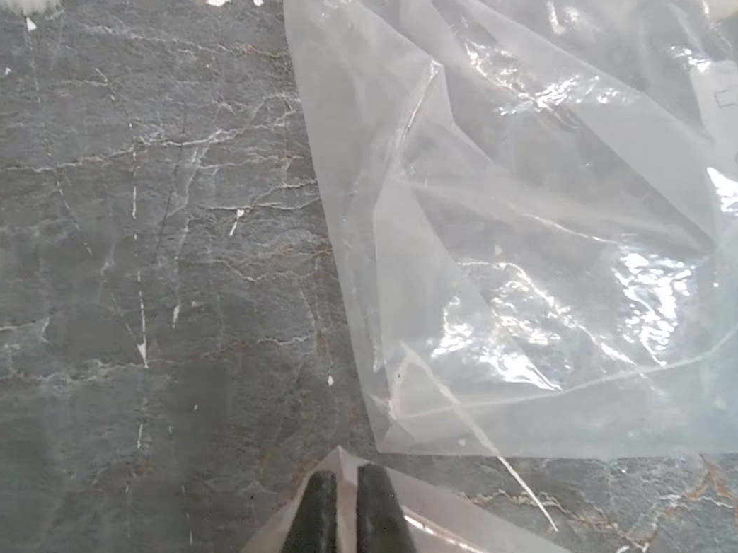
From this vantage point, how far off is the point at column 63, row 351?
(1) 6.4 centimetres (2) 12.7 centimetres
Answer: (2)
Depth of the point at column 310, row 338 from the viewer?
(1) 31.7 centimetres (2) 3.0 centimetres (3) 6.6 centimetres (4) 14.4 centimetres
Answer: (4)
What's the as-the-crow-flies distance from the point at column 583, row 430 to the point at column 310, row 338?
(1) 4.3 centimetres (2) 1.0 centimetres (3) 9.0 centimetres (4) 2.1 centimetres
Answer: (3)
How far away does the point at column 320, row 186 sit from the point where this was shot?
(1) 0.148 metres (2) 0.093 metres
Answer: (1)
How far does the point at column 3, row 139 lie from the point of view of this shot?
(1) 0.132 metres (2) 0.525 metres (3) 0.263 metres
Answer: (1)
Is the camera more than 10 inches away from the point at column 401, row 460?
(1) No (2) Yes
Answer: (1)
